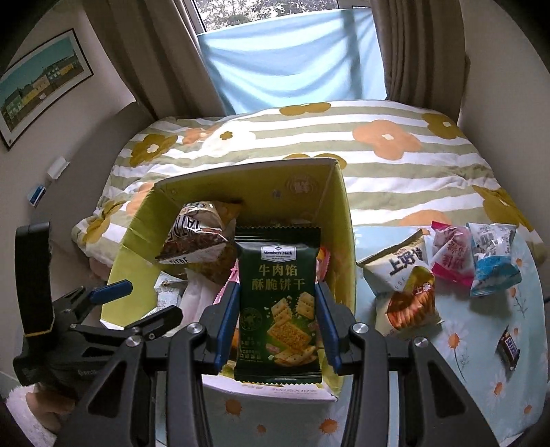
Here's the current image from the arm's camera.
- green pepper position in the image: not found
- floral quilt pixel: <378, 155>
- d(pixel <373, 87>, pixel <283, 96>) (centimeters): 61.0
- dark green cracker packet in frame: true
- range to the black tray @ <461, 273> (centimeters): no black tray in this image
